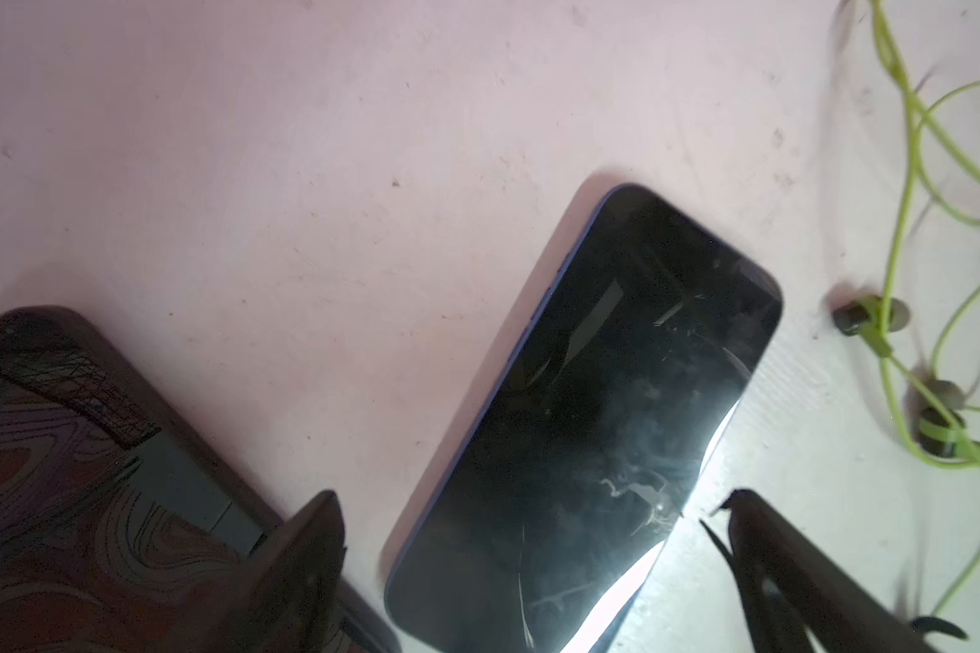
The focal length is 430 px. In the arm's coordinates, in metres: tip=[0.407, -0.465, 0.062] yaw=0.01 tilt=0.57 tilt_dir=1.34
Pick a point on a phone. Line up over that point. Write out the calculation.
Phone: at (521, 570)
Where the gripper would land: (514, 456)
Offset right in the picture ≈ 0.003 m
Offset up in the picture ≈ -0.034 m
Picture right, in the arm's axes = (cos(yaw), sin(yaw)) = (cos(0.01), sin(0.01)) = (1.000, 0.010)
Picture up, in the arm's axes = (-sin(yaw), cos(yaw)) = (-0.010, 1.000)
Move = offset right * picture right + offset up * picture up = 0.003 * (1.000, 0.010) + (-0.034) * (-0.010, 1.000) = (0.003, -0.034) m
Target = tip + move = (0.407, -0.465) + (0.003, -0.034) = (0.410, -0.499) m
Distance to move = sqrt(0.003^2 + (-0.034)^2) = 0.034 m
Lined up already (within 0.02 m)? 0.034 >= 0.02, so no
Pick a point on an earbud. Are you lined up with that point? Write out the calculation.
Earbud: at (851, 316)
Where the gripper would land: (514, 456)
Offset right in the picture ≈ 0.121 m
Offset up in the picture ≈ 0.042 m
Picture right, in the arm's axes = (cos(yaw), sin(yaw)) = (cos(0.01), sin(0.01)) = (1.000, 0.010)
Picture up, in the arm's axes = (-sin(yaw), cos(yaw)) = (-0.010, 1.000)
Move = offset right * picture right + offset up * picture up = 0.121 * (1.000, 0.010) + 0.042 * (-0.010, 1.000) = (0.121, 0.043) m
Target = tip + move = (0.407, -0.465) + (0.121, 0.043) = (0.528, -0.422) m
Distance to move = sqrt(0.121^2 + 0.043^2) = 0.128 m
Lined up (within 0.02 m)? 0.128 >= 0.02, so no
